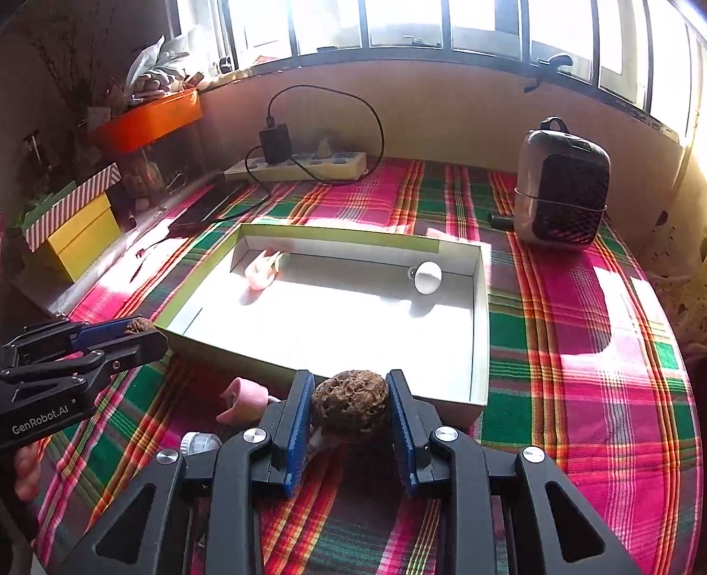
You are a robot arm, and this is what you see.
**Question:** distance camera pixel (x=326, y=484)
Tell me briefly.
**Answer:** Depth: 142 mm.

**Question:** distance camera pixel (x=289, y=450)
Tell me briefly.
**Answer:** Depth: 71 mm.

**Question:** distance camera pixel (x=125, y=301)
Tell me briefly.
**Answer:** Depth: 279 mm.

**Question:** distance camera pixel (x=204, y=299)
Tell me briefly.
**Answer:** Depth: 256 mm.

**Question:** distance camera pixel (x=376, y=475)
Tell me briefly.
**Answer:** Depth: 144 mm.

